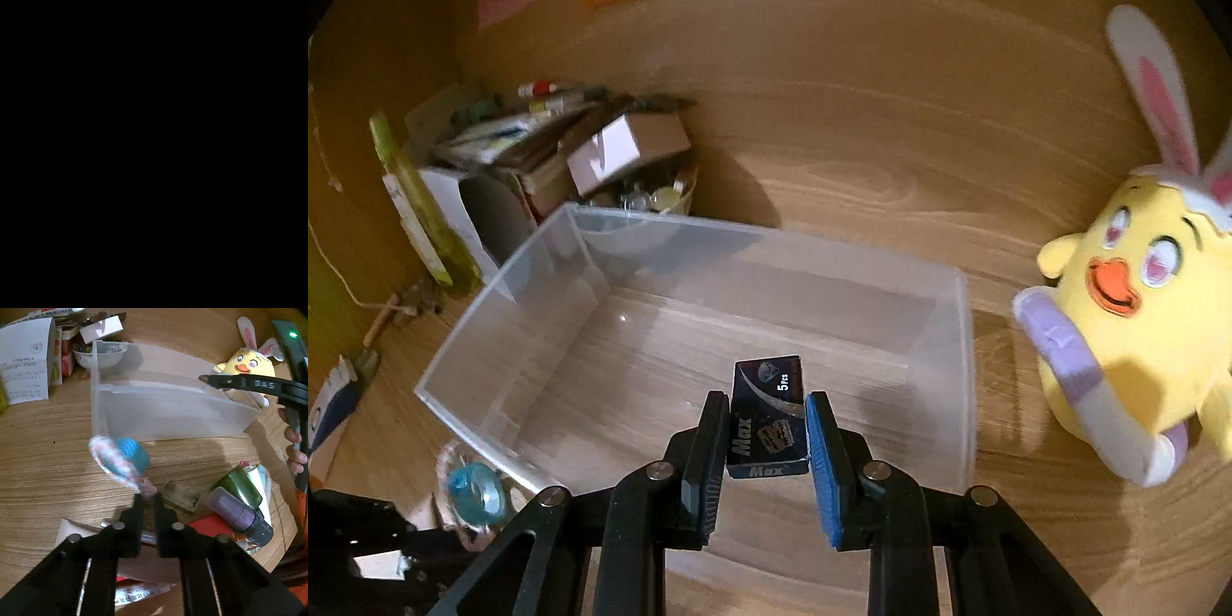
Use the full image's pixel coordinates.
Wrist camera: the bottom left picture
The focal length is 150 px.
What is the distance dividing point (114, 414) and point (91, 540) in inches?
3.77

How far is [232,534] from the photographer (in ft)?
0.357

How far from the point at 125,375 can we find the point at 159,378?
0.229ft

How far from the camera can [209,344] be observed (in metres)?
0.286

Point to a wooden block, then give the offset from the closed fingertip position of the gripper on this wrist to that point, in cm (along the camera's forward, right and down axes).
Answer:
(181, 496), offset (0.6, 3.1, -0.1)

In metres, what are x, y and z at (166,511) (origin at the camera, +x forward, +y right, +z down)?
(0.095, 0.009, 0.034)

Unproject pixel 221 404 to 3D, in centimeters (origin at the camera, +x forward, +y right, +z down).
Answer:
(14.4, 7.7, -6.5)

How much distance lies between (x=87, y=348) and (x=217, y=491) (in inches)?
11.21

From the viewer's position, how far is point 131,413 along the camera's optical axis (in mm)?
121

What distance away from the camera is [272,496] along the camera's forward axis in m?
0.196

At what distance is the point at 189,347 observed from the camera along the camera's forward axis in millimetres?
290

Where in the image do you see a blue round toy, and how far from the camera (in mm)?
[132,455], 112 mm

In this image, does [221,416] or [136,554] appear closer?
[136,554]

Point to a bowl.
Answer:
[99, 355]

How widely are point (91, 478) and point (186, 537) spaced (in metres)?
0.102

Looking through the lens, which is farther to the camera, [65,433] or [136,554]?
[65,433]

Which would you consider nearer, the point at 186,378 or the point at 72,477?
the point at 72,477

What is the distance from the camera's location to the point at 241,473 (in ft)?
0.452

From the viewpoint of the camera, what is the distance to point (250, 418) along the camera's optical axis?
7.74 inches

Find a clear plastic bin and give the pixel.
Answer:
[173, 415]

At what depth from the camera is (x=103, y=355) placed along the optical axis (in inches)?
7.08
